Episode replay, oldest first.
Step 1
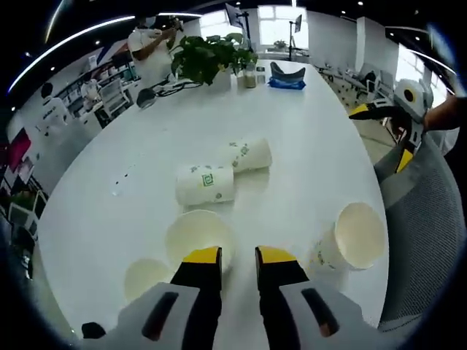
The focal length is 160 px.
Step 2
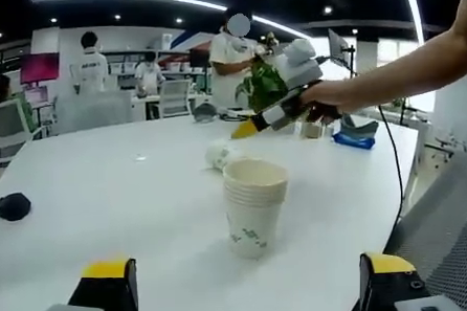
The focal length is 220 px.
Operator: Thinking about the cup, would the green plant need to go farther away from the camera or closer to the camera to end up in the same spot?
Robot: closer
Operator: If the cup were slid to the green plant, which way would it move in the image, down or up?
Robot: up
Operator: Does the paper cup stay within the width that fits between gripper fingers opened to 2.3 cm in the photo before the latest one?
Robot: nope
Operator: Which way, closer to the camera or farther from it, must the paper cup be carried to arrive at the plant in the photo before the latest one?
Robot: farther
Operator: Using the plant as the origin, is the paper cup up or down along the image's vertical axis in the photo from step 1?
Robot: down
